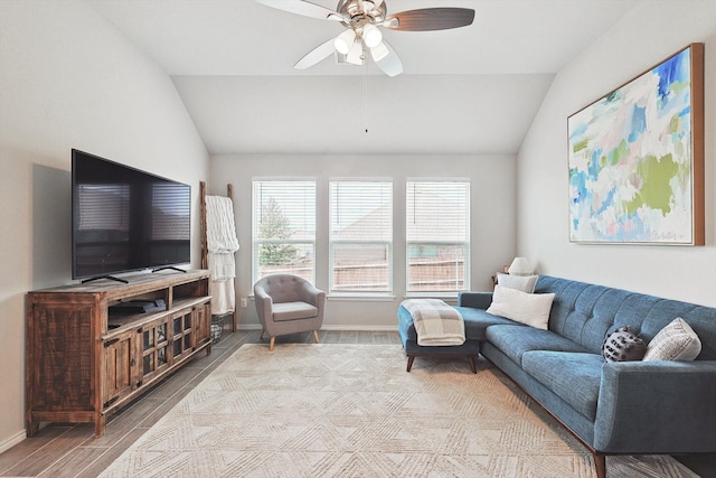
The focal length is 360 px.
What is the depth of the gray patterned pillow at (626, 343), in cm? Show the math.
Edge pixels: (602, 344), (646, 344)
Physical span ≈ 27.6 cm
Span in pixels = 646 - 602 = 44 px
Depth = focal length × physical span / span in pixels = 360 × 27.6 / 44 = 225.8 cm
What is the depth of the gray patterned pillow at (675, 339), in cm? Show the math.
Edge pixels: (646, 347), (701, 346)
Physical span ≈ 29.6 cm
Span in pixels = √((701 - 646)² + (347 - 346)²) = 55 px
Depth = focal length × physical span / span in pixels = 360 × 29.6 / 55 = 193.7 cm
